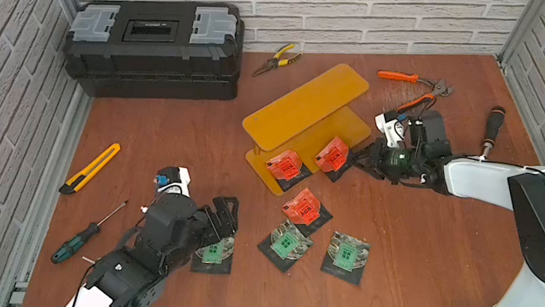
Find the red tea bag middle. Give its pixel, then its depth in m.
(304, 211), 0.933 m
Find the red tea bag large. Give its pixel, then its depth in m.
(285, 167), 0.988 m
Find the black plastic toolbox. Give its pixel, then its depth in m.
(114, 51), 1.000 m
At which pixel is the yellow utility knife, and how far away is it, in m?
(81, 178), 0.969 m
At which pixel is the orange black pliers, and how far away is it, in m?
(440, 88), 1.148 m
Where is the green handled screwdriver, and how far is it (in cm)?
(72, 243), 86.5 cm
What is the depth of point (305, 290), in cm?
83.7
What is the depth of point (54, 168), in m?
1.053
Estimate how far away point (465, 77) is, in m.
1.199
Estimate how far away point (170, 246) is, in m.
0.619
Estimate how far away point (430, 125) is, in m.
0.780
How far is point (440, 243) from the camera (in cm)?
89.8
